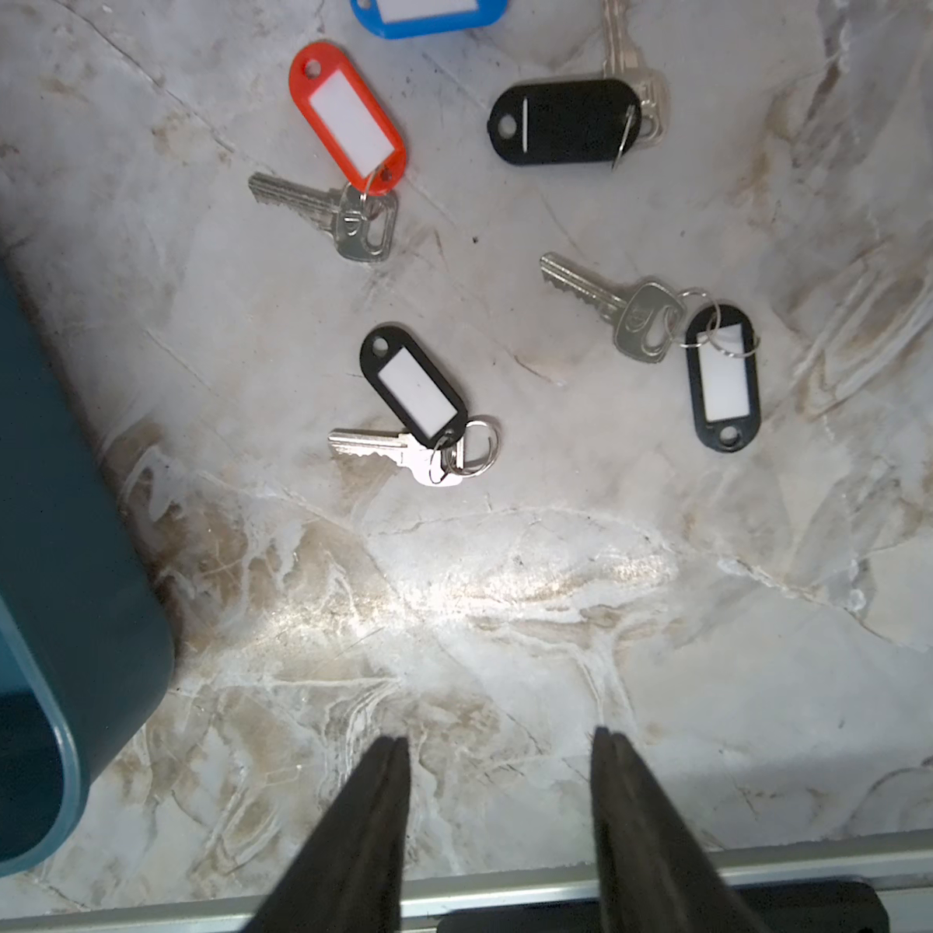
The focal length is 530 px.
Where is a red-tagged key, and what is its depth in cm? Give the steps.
Location: (344, 114)
Endpoints: (319, 137), (375, 99)
Size in the image = sqrt((375 - 319)^2 + (137 - 99)^2) = 68 px
Real size: about 2.2 cm
Depth = focal length * real size / size in the image = 530 * 2.2 / 68 = 17.1 cm
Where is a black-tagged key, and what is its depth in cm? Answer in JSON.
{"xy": [551, 121], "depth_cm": 16.8}
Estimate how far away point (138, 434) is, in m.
0.208
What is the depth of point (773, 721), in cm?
21.4
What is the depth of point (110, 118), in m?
0.182
